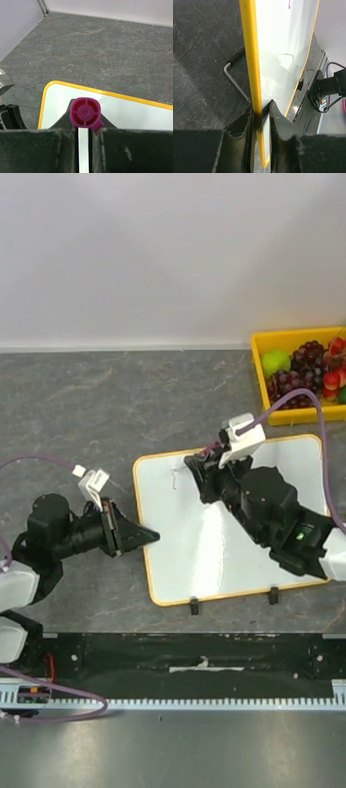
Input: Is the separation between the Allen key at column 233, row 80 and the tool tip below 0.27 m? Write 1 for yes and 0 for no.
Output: 1
